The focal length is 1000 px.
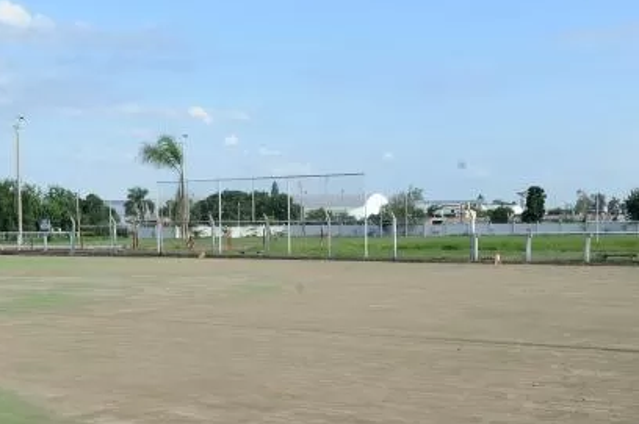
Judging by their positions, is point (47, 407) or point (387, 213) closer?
point (47, 407)

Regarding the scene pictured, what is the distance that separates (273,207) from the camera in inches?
1953

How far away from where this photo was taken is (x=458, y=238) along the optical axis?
5498cm

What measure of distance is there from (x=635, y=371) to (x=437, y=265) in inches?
970

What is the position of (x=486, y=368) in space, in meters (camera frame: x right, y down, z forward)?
(1.89, 1.79, 11.53)

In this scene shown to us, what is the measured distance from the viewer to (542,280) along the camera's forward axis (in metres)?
27.0

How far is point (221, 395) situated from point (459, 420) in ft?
8.03

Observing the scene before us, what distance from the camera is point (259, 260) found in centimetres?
4119

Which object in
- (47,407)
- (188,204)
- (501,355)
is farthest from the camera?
(188,204)

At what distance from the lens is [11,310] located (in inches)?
736

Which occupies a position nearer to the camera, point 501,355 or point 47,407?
point 47,407

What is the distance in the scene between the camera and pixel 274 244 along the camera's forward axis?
48.3 meters

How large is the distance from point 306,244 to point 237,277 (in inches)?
663

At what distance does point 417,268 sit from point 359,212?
1632 cm

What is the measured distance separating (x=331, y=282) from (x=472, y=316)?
1014 centimetres

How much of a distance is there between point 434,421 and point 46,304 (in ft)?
43.5

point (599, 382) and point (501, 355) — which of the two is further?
point (501, 355)

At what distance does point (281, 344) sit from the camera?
44.9 feet

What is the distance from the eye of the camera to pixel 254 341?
14.0 metres

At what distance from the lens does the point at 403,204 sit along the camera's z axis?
195 ft

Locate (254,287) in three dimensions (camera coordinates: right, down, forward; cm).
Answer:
(-166, 192, 2539)

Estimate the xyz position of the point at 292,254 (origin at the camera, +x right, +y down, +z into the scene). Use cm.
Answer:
(-119, 182, 4256)

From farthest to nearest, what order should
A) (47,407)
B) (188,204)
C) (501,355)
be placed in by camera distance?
(188,204) > (501,355) > (47,407)
